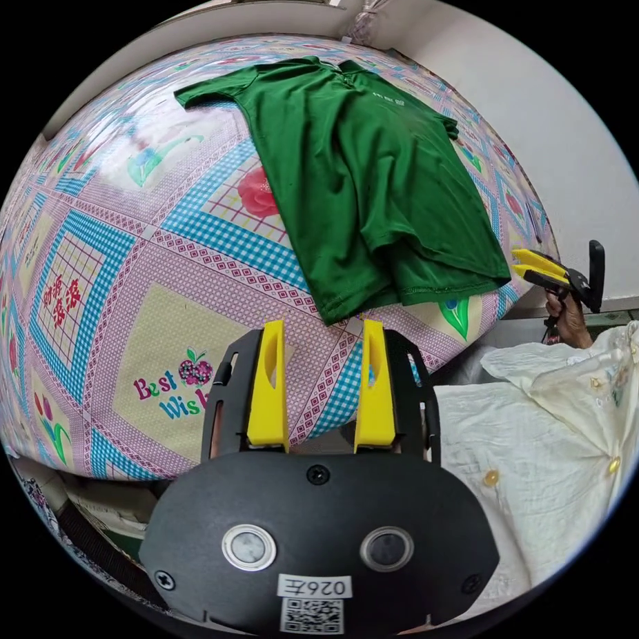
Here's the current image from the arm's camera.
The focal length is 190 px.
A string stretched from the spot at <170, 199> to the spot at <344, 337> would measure 0.280 metres.
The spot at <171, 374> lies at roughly 0.167 metres from the camera.
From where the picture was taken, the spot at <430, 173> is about 0.258 metres away.
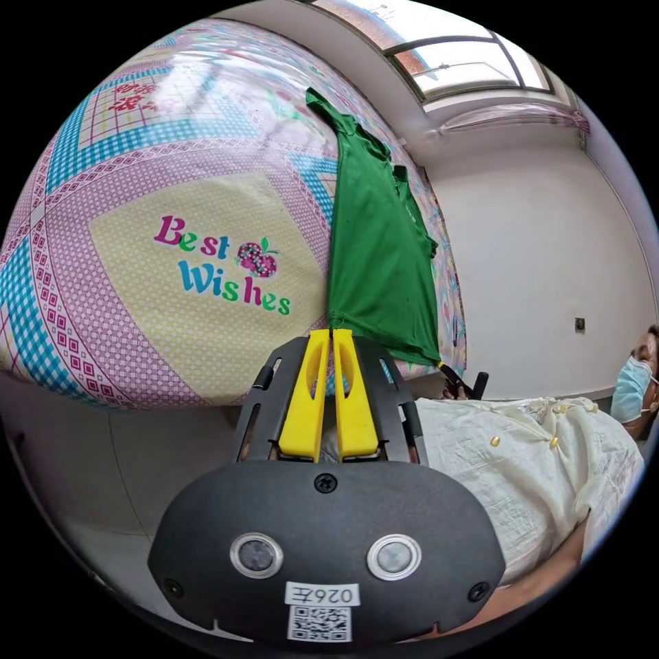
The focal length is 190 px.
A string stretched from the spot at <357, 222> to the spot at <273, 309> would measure 0.229 metres.
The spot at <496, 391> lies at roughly 1.078 metres from the camera.
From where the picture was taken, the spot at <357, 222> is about 0.291 metres away.
